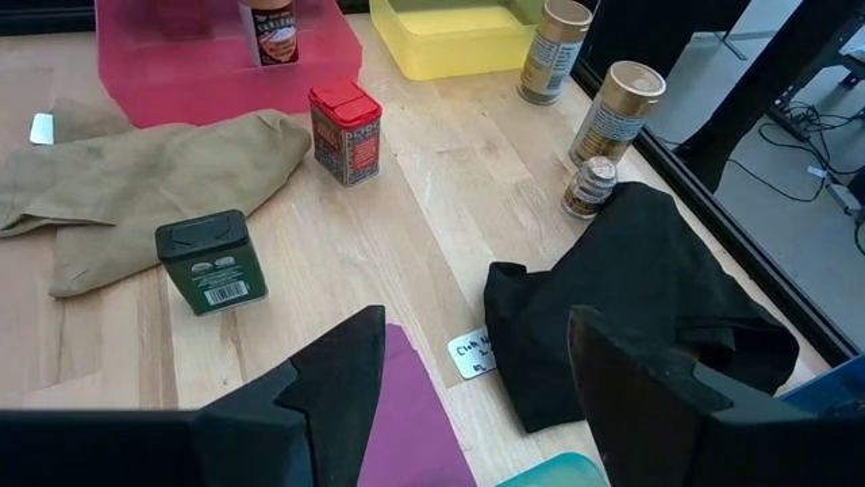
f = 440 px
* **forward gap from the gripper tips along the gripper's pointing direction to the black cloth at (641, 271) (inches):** 10.3
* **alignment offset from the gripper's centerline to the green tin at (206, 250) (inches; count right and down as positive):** [-6.5, 2.0]
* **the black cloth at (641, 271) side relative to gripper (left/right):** right
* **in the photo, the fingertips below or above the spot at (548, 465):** above
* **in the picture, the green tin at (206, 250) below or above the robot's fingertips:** above
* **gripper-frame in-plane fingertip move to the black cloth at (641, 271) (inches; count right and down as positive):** [6.8, 4.0]
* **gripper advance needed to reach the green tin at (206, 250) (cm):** 17.9
